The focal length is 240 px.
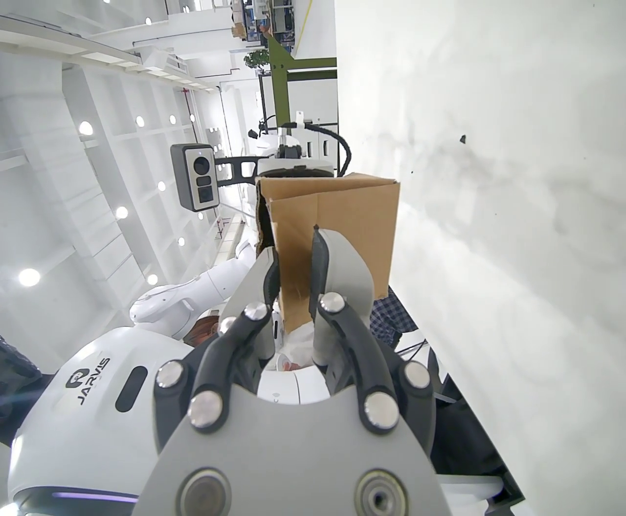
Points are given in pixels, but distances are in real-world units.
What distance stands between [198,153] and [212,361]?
220 millimetres

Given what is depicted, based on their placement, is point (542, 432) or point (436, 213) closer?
point (542, 432)

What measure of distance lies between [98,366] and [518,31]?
599mm

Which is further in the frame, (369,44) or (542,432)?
(369,44)

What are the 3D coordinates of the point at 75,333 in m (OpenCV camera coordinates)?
(-3.476, 1.292, 3.260)

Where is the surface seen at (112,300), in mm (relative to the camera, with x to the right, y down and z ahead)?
(-3250, 897, 3752)

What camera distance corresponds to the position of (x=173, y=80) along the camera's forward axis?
5283mm

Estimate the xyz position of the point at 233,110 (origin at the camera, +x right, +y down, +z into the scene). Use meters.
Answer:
(-1.937, -3.605, 5.992)

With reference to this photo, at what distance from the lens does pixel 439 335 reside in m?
0.304

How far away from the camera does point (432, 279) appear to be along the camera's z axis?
30.5 cm

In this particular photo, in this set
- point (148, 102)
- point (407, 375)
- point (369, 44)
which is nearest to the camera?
point (407, 375)

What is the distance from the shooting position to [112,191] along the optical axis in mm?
4001

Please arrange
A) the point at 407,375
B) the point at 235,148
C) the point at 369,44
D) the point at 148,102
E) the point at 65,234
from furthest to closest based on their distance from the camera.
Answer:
the point at 235,148
the point at 148,102
the point at 65,234
the point at 369,44
the point at 407,375

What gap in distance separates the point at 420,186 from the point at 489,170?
11.2 centimetres

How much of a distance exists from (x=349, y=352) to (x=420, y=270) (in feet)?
0.986

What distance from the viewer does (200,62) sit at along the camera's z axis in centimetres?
536.5

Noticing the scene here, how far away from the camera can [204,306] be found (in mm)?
585

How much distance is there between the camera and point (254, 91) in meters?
5.794

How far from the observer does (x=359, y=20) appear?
391mm

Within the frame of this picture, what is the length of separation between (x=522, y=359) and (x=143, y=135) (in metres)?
6.016

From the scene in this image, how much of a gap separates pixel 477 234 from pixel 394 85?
24.7cm

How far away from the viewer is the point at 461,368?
0.862 ft

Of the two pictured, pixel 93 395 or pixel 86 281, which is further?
pixel 86 281
